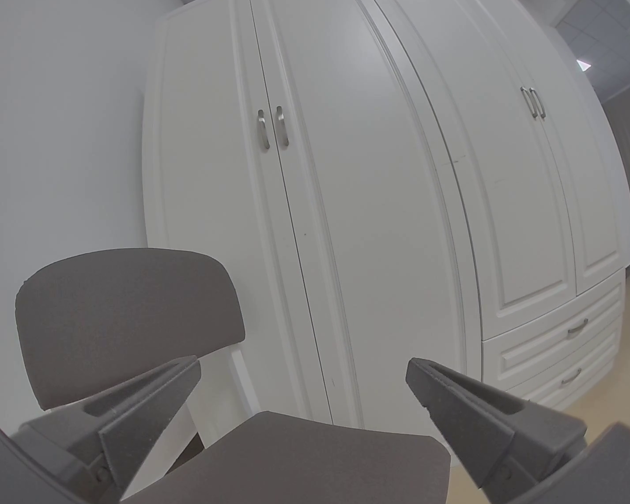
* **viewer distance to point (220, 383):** 20 in.
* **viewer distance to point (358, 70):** 19 in.
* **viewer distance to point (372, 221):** 19 in.
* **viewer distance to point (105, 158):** 23 in.
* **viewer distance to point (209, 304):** 16 in.
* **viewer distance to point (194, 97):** 20 in.
